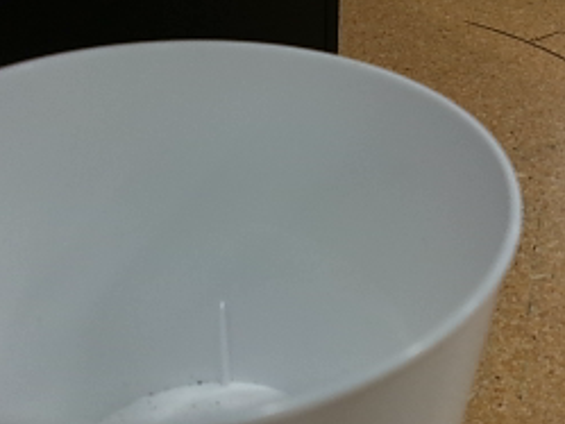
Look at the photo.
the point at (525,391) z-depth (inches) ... 8
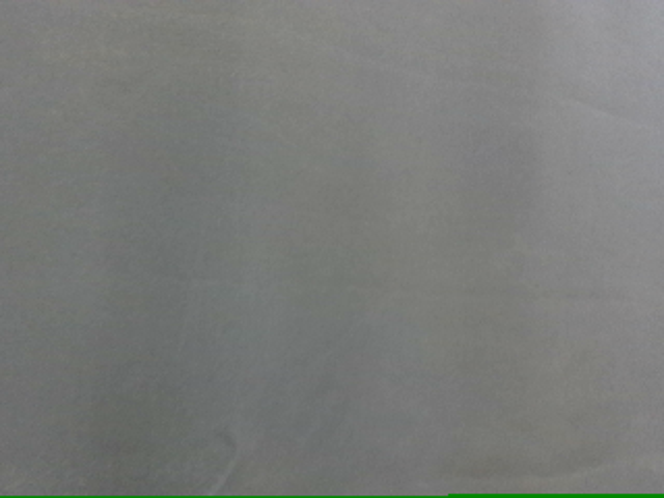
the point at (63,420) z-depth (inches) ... 14
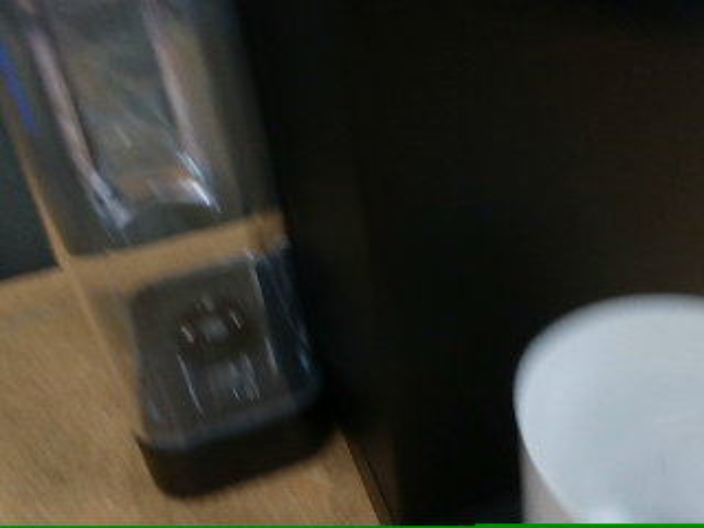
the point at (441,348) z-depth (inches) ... 7
